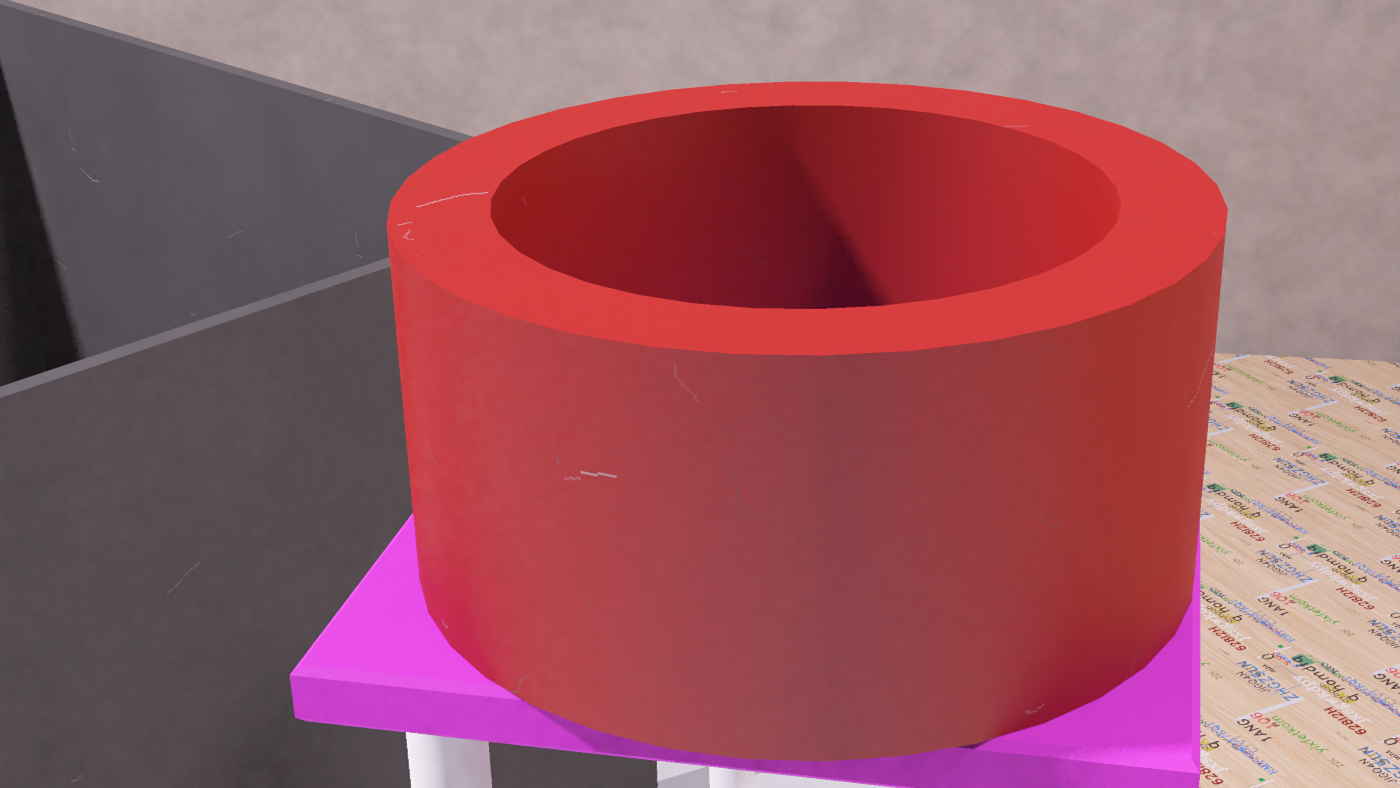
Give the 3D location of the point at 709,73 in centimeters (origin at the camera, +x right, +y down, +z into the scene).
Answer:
(1.4, -47.4, 296.1)

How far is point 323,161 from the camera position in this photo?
71.1cm

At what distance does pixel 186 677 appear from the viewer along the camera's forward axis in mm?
534

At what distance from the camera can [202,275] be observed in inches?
31.37

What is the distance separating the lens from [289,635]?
0.556m

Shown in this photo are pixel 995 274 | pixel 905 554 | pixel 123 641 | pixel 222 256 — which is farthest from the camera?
pixel 222 256

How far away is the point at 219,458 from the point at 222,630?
5.0 centimetres

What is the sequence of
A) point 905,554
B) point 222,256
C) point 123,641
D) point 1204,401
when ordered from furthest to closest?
point 222,256, point 123,641, point 1204,401, point 905,554

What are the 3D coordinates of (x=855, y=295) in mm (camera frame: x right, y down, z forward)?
(22, -14, 288)

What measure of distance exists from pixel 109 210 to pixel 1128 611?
683 mm

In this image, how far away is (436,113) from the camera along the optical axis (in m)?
3.066

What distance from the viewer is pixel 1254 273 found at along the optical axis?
115.52 inches

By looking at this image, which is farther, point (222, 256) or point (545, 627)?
point (222, 256)

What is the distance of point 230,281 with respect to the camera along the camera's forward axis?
30.82 inches

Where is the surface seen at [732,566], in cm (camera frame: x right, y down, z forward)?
(0.3, 1.8, 20.9)

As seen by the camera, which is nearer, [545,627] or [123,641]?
[545,627]

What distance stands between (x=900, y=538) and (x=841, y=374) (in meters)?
0.020

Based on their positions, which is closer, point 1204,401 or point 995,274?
point 1204,401

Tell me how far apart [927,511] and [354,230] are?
20.86 inches

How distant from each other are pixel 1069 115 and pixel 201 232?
572 mm

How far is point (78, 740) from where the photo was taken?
1.688 feet

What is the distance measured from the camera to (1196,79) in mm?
2834

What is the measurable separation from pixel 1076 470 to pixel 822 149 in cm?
8.4
